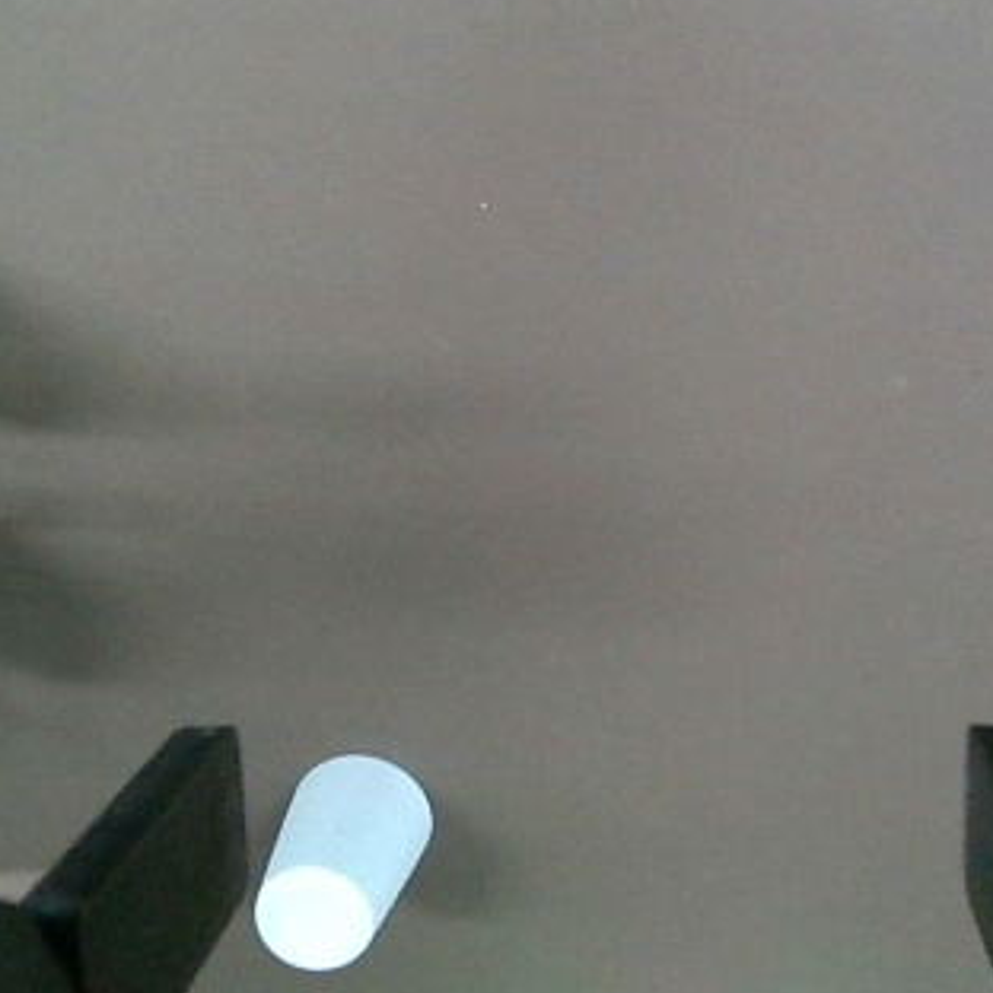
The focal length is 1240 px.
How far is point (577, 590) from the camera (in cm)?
62.7
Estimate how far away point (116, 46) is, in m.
0.568
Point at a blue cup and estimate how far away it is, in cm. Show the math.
Location: (342, 860)
Endpoints: (287, 965), (389, 760)
Size in pixels = √((389 − 287)² + (965 − 760)²) = 229 px
True size ≈ 10.9 cm
Depth = focal length × true size ÷ size in pixels = 1240 × 10.9 ÷ 229 = 59.0 cm
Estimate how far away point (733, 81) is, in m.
0.563
